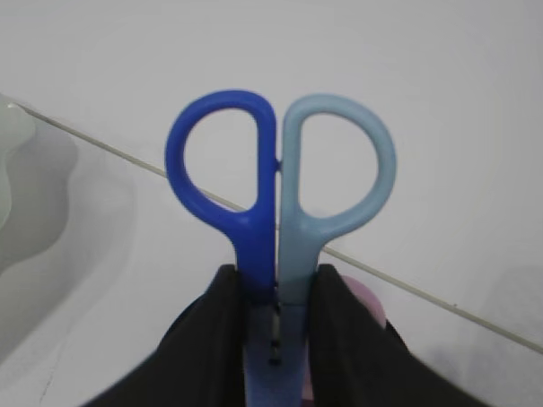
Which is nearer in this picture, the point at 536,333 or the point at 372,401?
the point at 372,401

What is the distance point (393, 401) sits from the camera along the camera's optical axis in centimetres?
6.3

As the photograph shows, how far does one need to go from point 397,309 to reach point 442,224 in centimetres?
7.8

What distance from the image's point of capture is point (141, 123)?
0.352m

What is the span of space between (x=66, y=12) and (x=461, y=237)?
43.4cm

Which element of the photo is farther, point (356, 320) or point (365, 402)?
point (356, 320)

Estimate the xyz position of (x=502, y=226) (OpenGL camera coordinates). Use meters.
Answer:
(0.160, -0.016, -0.306)

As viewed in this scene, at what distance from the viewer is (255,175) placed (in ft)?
1.064

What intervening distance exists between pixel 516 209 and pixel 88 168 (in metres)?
0.309

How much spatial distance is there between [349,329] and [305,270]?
0.027m

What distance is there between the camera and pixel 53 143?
0.332 meters

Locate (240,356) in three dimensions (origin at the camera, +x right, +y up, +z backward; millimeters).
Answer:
(-7, -36, -105)

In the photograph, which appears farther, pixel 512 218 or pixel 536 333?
pixel 512 218

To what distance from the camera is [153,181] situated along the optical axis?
31.4cm

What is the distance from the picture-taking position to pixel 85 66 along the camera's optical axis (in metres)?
0.396

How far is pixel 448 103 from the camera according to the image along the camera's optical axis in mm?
393

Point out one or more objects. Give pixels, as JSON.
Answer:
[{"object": "scissors", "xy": [278, 195]}]

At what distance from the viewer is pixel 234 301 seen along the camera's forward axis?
0.097 m
